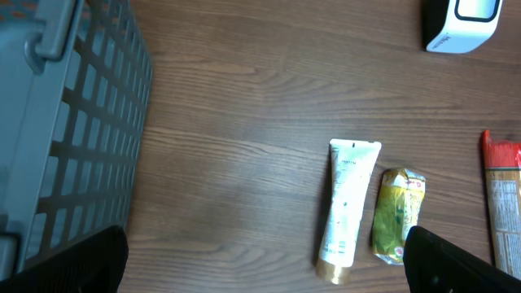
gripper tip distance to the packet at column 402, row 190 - 36 centimetres
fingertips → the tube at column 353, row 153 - 34 centimetres
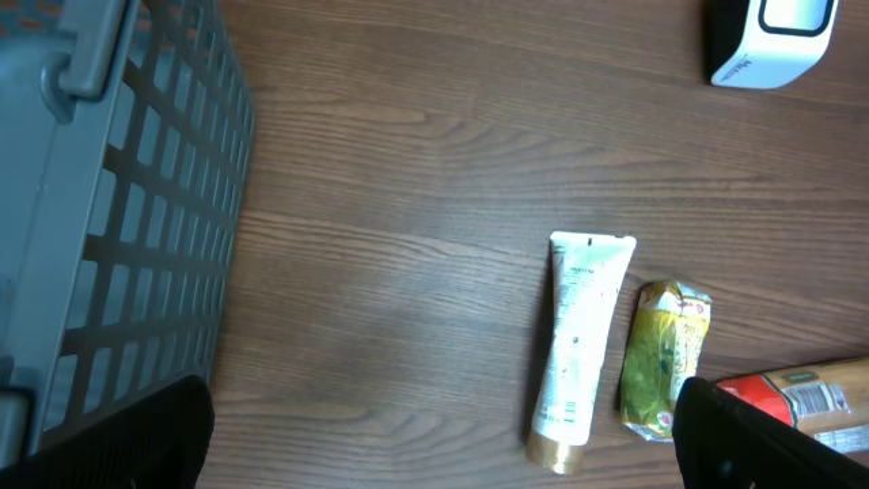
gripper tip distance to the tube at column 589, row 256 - 33 centimetres
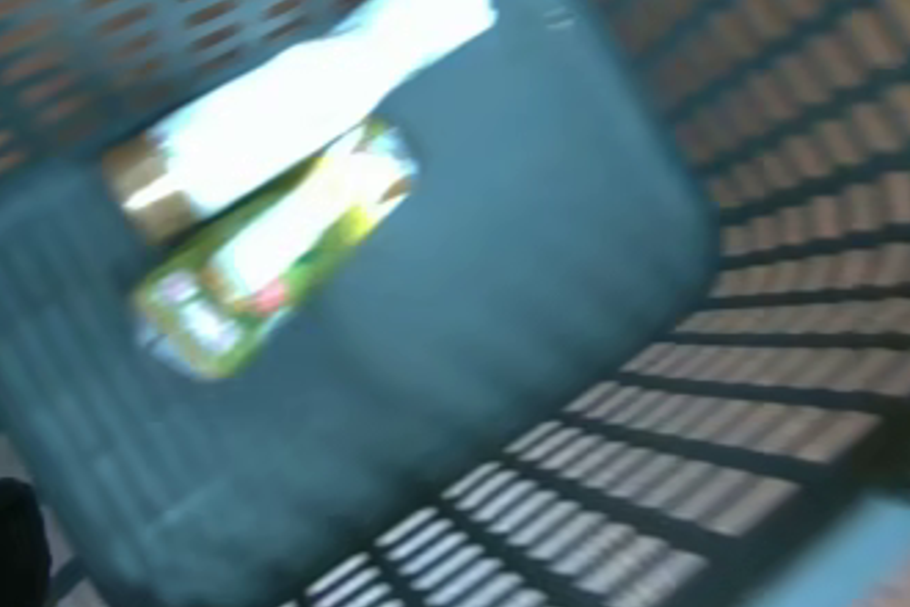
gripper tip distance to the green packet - 31 centimetres
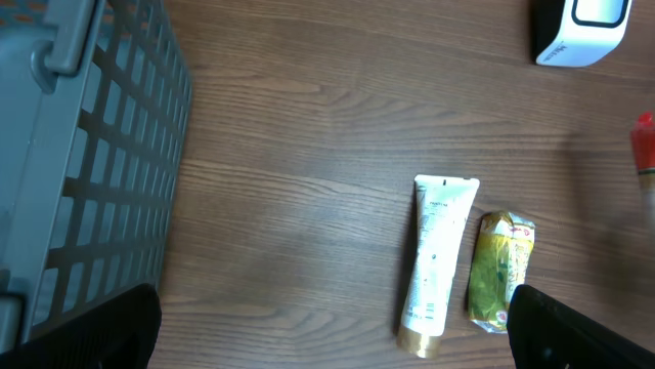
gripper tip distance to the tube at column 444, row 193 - 34 centimetres
